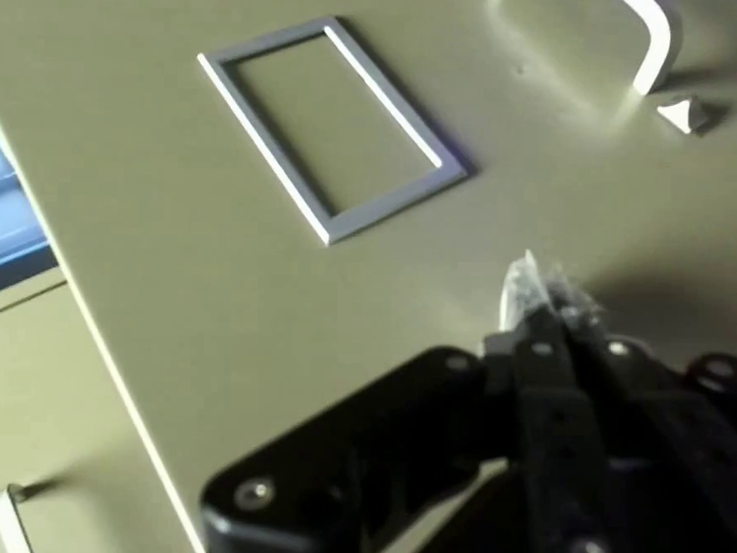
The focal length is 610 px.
Depth-wise, how much farther is the handle seen at (664, 36) than the spot at pixel (256, 405)? Roughly is fine.

0.05 m more distance.

Is the spot at pixel (645, 293) in excess of 0.34 m from the lens? Write 1 for yes and 0 for no.

0

So how far away from us is the spot at pixel (550, 185) in this picture? Roughly is fine.

About 0.21 m.

What distance separates the spot at pixel (307, 530) from the camera? Roughly is fine.

Approximately 0.09 m.

how far away is the spot at pixel (418, 286) from the camera in this shot
Roughly is fine.

Estimated at 0.19 m.

Is the distance from the camera to the spot at pixel (268, 393) greater than the distance to the spot at pixel (664, 253)? Write 1 for yes and 0 for no.

0

From the spot at pixel (307, 530), how far is the spot at pixel (664, 253)? Roughly is fine.

I get 0.16 m.

